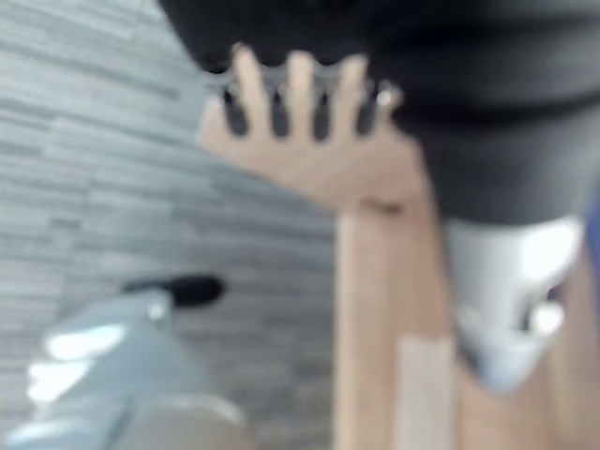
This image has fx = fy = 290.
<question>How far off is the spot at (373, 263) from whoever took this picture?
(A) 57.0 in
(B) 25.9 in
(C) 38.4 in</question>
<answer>B</answer>
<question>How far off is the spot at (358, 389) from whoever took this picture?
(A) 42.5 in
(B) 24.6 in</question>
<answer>B</answer>
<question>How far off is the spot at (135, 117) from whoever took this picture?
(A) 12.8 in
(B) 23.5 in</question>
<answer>B</answer>
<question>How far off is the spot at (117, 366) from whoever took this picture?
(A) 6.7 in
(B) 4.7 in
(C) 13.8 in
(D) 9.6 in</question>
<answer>D</answer>
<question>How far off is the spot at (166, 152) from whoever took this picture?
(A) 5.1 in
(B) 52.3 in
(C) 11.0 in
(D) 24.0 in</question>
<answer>D</answer>
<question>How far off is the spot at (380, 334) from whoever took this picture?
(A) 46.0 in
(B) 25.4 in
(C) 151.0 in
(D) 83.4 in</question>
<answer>B</answer>
